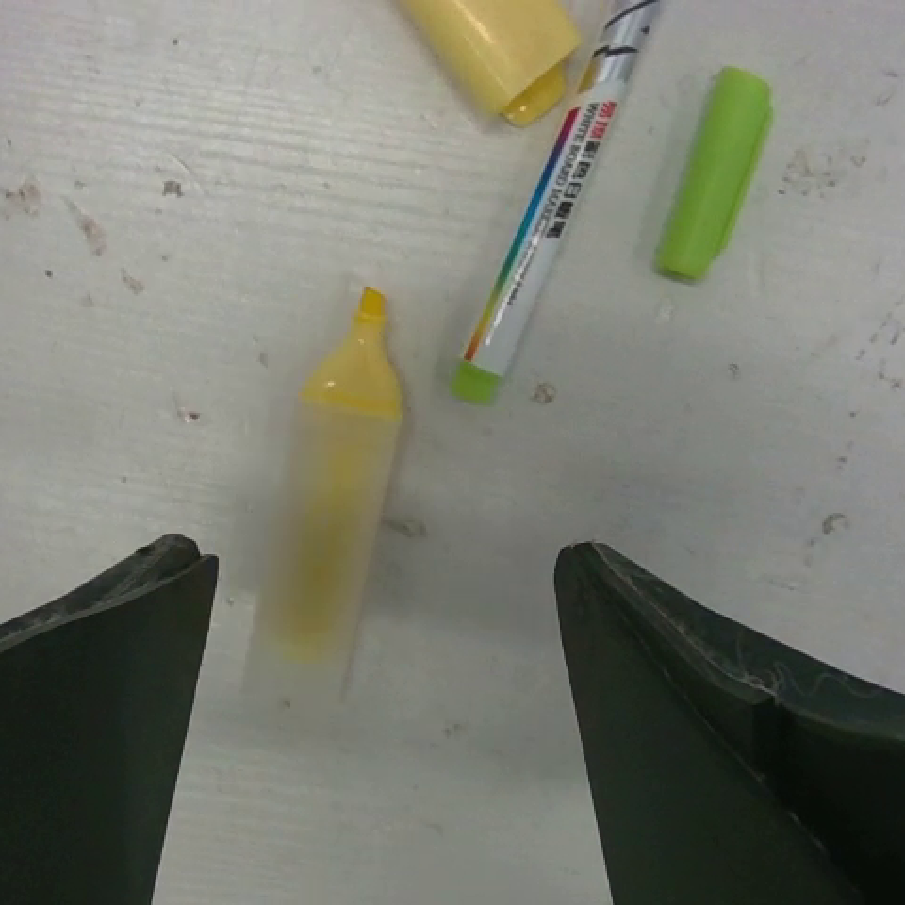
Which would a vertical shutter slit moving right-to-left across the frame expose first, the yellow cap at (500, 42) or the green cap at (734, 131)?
the green cap
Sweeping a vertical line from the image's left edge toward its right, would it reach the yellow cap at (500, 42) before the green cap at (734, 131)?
yes
